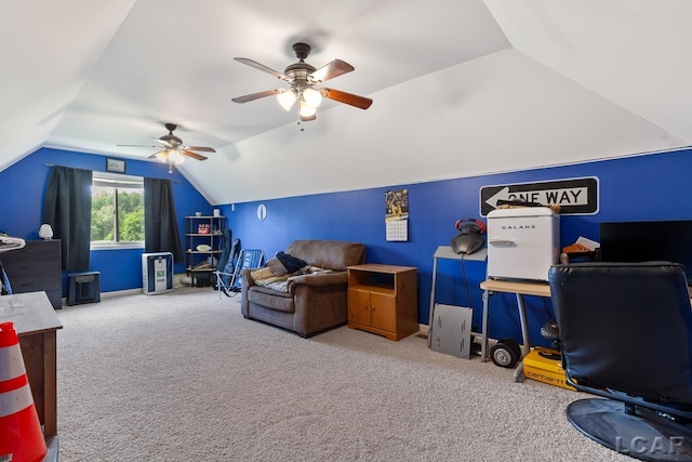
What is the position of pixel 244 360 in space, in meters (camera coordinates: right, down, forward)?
(-0.93, 1.19, 2.92)

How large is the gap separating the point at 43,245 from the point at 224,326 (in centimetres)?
312

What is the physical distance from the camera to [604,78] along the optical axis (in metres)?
2.07

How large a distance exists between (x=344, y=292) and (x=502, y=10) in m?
3.03

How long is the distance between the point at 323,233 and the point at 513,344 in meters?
2.93

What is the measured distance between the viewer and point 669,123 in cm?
220

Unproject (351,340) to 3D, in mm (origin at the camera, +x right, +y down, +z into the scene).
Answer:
(64, 1168, 3408)

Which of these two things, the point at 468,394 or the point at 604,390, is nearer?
the point at 604,390

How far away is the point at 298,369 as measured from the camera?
2717 millimetres

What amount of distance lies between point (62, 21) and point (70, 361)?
2786mm

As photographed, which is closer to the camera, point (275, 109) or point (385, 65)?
point (385, 65)

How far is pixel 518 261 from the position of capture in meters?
2.61

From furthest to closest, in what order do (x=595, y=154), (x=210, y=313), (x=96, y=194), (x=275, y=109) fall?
(x=96, y=194) → (x=210, y=313) → (x=275, y=109) → (x=595, y=154)

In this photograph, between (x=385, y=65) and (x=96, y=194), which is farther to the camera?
(x=96, y=194)

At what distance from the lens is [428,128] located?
3.19 meters

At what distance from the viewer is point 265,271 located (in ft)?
14.1

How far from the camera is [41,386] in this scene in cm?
141

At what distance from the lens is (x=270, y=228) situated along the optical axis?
5.81 m

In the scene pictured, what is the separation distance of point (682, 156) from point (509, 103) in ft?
4.16

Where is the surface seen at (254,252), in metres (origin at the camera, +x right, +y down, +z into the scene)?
(-1.72, 0.41, 6.00)

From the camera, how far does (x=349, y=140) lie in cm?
382

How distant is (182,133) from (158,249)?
8.86 ft

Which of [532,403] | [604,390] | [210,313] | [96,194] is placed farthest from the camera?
[96,194]
